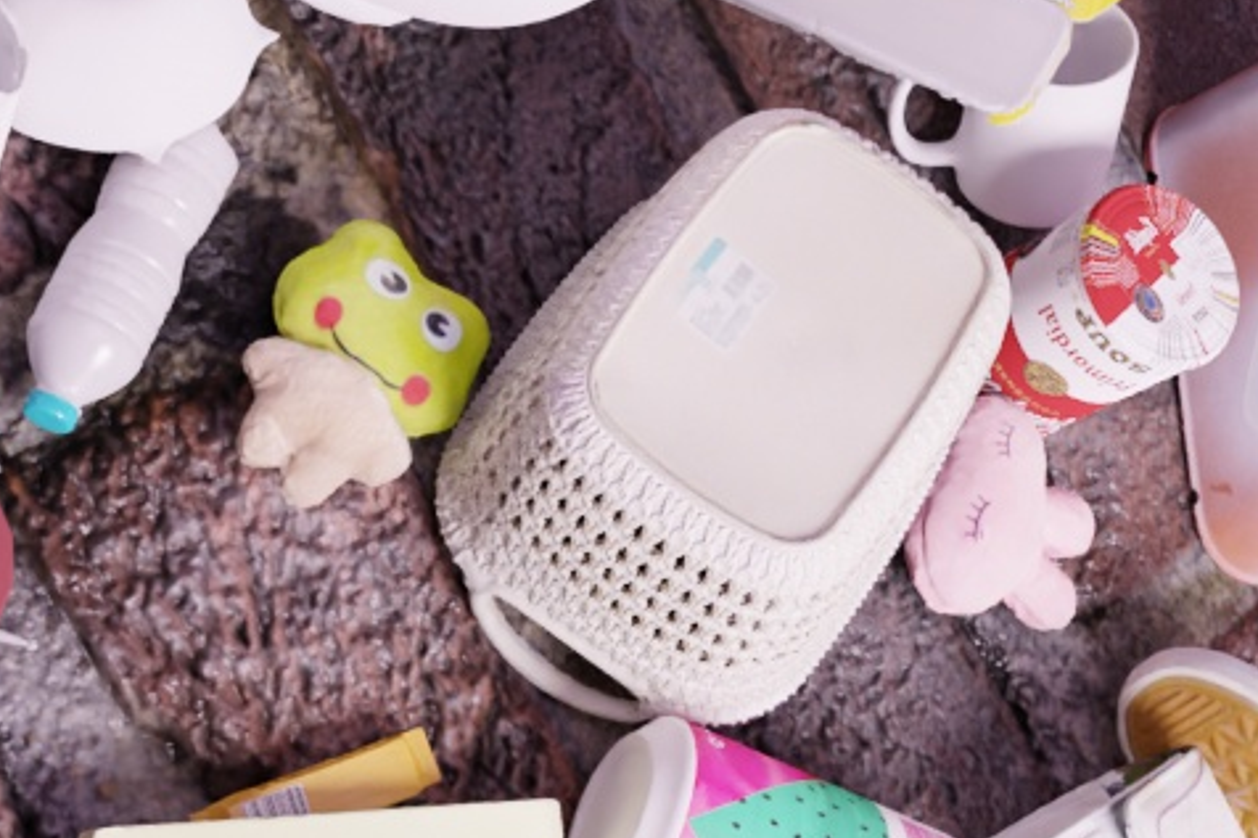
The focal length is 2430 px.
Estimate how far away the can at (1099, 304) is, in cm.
111.9
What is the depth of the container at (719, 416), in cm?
99.5
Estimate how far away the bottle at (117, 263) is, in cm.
93.0
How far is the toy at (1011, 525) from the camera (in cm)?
110.6
